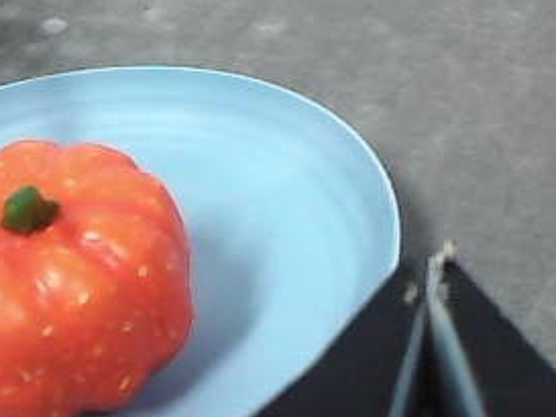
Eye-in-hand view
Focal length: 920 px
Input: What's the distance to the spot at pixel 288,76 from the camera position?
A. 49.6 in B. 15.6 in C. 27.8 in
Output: B
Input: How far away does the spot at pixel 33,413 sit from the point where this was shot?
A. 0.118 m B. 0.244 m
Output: B
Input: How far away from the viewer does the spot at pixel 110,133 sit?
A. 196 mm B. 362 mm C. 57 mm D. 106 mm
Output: B
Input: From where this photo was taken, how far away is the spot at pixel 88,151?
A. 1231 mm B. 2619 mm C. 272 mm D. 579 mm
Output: C
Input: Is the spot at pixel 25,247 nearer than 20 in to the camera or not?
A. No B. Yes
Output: B
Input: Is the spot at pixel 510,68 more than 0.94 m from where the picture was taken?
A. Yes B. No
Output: B
